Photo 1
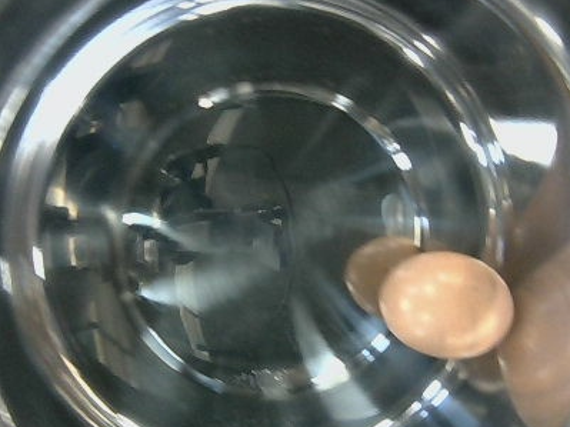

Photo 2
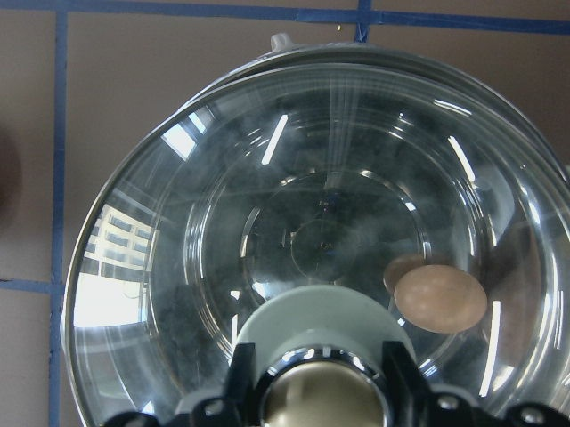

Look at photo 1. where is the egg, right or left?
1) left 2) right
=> 2) right
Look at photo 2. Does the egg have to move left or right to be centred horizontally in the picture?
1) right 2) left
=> 2) left
